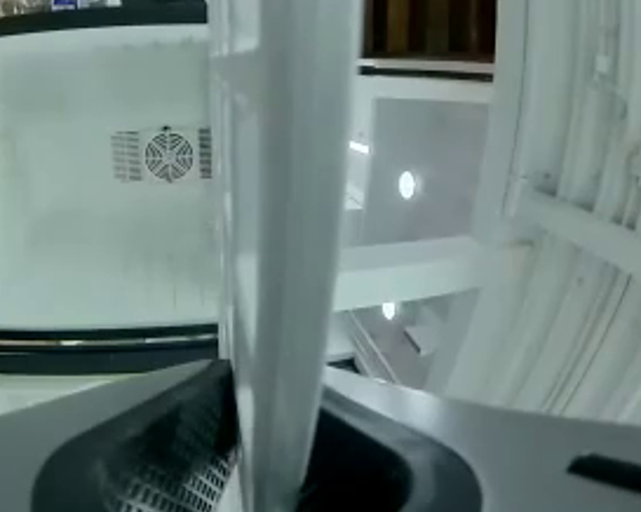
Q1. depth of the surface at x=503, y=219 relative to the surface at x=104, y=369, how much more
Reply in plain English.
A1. The gap is 4.9 feet.

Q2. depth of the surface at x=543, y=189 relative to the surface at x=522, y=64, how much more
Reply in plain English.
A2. The gap is 1.1 feet.

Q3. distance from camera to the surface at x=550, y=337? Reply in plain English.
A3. I'd estimate 6.3 feet.

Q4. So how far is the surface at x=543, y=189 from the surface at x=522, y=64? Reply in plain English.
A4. It's about 2.3 feet.

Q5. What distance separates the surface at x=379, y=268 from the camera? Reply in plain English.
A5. The surface at x=379, y=268 sits about 5.6 feet away.

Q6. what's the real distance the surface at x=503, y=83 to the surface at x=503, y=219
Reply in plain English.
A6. Straight line: 2.3 feet.

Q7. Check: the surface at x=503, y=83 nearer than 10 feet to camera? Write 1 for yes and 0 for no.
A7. 1

